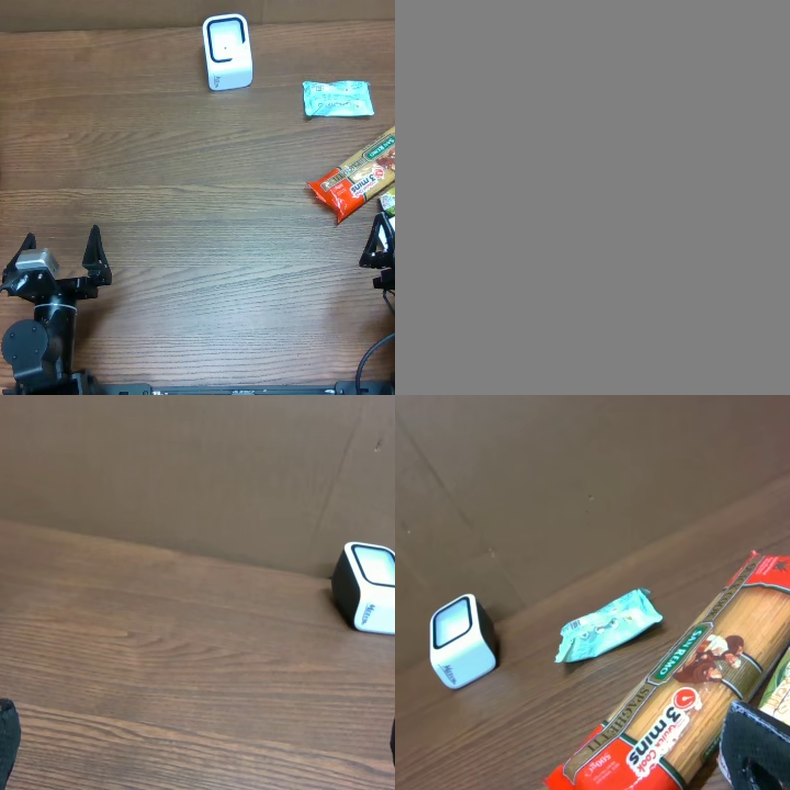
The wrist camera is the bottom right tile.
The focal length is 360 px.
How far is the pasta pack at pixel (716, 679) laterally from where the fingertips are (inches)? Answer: Right: 5.1 in.
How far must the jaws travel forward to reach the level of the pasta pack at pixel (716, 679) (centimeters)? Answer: 14.9 cm.
